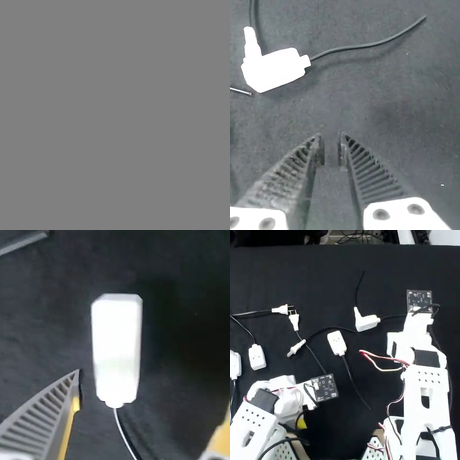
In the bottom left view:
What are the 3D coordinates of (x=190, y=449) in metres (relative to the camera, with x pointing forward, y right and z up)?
(0.151, 0.043, -0.060)

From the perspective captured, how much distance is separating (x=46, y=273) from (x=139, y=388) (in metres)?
0.085

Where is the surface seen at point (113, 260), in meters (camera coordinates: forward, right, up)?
(0.131, -0.001, 0.045)

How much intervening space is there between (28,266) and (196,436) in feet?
0.447

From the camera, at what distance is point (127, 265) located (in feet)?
0.428

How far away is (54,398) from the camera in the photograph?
104mm

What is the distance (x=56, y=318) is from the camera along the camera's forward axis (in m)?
0.146

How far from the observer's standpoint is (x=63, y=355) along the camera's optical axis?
151 millimetres

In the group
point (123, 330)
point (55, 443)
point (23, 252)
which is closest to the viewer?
point (55, 443)

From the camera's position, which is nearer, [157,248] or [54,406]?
[54,406]

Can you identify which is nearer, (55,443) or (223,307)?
(55,443)

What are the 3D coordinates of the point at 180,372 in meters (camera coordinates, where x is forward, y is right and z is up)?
(0.140, 0.036, -0.015)

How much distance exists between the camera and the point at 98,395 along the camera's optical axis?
0.131m

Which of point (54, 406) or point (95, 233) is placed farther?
point (95, 233)

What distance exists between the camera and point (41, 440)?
83 millimetres

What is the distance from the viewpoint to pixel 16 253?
0.140 m

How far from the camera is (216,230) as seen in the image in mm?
119

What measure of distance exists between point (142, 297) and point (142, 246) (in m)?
0.025

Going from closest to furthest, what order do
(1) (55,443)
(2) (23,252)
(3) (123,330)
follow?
(1) (55,443)
(3) (123,330)
(2) (23,252)

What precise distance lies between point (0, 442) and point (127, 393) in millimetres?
64

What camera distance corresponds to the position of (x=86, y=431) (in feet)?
0.530

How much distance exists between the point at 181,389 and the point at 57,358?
74 millimetres

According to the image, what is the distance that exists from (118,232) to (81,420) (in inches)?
4.46
